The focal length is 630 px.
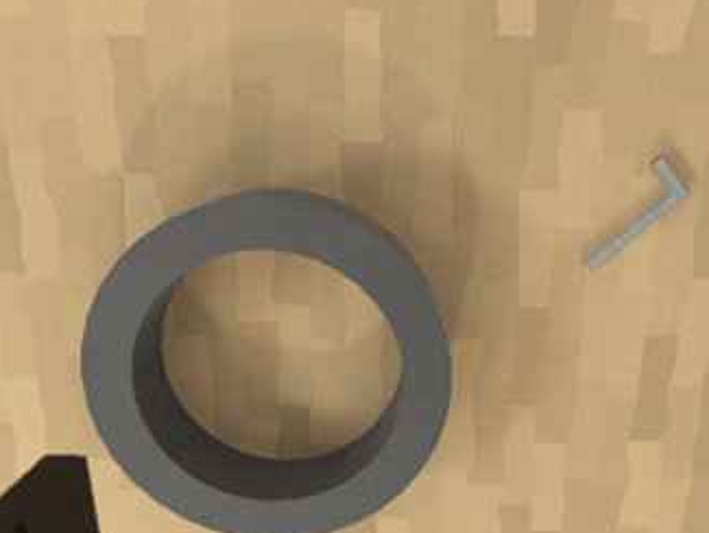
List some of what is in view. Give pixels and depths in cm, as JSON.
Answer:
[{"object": "hex key", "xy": [644, 217], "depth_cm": 18.2}]

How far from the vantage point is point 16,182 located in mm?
196

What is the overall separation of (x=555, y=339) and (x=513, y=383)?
0.020m

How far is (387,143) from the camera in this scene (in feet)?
0.612

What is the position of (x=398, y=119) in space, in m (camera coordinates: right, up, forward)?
(0.013, 0.042, 0.185)

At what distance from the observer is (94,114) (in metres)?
0.190

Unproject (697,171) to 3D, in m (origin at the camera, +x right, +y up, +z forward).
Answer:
(0.102, 0.029, 0.182)

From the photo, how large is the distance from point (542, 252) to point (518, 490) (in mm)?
83

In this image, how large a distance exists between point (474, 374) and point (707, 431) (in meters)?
0.082

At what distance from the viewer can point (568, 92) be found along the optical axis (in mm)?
180

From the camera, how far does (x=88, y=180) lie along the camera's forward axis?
0.195m

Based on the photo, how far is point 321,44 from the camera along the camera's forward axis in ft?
0.597

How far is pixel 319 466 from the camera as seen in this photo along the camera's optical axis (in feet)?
0.666

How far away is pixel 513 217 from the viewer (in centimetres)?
18.9
